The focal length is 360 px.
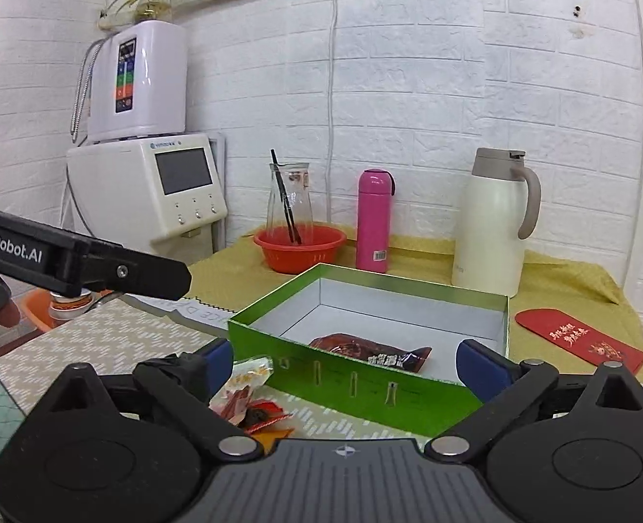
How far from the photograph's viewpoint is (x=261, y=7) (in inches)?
28.35

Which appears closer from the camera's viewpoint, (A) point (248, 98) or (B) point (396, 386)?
(B) point (396, 386)

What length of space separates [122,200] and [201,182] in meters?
0.199

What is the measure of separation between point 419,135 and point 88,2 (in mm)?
1134

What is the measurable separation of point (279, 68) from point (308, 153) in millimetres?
219

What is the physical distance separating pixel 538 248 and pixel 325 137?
1.645 ft

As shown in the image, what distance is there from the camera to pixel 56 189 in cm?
88.1

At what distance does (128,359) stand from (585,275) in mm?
774

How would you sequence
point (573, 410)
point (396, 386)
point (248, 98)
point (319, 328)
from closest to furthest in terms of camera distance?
point (573, 410), point (396, 386), point (319, 328), point (248, 98)

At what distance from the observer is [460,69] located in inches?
23.34

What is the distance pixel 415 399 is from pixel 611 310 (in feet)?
1.616

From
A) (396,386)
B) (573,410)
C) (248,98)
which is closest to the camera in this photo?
(573,410)

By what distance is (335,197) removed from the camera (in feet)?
2.570

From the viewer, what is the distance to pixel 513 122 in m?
0.581

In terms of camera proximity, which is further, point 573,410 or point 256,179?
point 256,179

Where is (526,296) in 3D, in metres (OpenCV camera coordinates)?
(0.368, 0.065, 0.581)

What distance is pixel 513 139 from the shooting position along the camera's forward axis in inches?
23.25

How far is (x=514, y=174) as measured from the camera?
1.698 feet

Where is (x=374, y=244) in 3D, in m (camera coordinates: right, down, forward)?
(0.100, -0.032, 0.682)

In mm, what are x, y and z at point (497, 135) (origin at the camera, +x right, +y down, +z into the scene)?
(333, -239, 602)

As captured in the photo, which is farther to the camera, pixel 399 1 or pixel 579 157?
pixel 399 1

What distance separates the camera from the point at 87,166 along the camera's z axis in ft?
2.574

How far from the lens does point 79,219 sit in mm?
863
